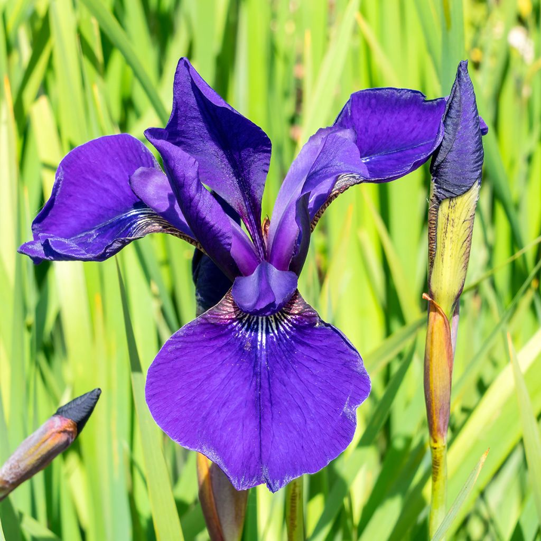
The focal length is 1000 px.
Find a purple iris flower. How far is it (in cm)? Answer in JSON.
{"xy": [263, 321], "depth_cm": 19.1}
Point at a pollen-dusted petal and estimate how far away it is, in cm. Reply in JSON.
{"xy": [260, 391], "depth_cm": 17.8}
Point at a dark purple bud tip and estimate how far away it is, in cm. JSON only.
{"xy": [459, 141], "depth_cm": 19.0}
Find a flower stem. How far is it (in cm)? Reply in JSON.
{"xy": [438, 487], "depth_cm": 19.2}
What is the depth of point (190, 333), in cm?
18.1
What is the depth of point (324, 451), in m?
0.174
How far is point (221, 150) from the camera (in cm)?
20.0
